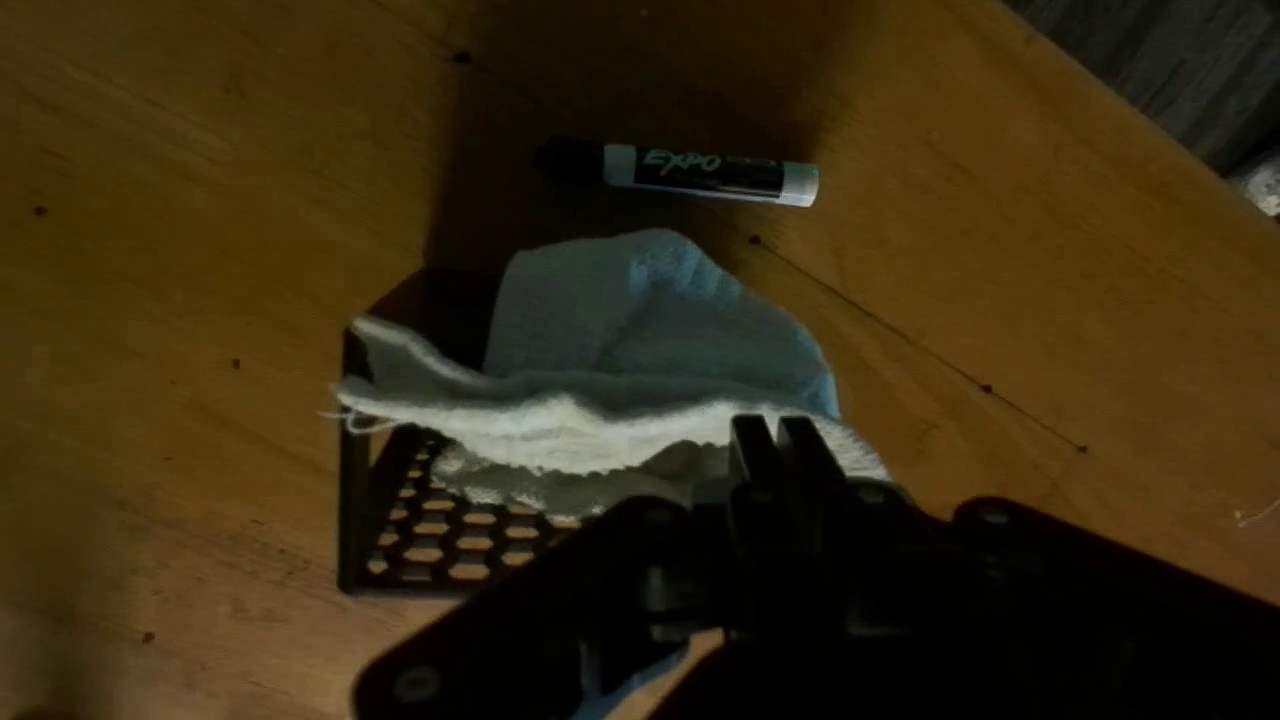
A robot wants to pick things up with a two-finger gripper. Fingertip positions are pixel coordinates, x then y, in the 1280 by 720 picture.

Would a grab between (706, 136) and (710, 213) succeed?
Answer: Yes

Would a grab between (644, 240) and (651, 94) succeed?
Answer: Yes

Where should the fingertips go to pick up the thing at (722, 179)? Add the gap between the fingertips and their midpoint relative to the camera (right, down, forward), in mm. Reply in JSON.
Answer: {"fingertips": [[669, 217], [679, 125]], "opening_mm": 39, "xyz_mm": [14, -83, 319]}

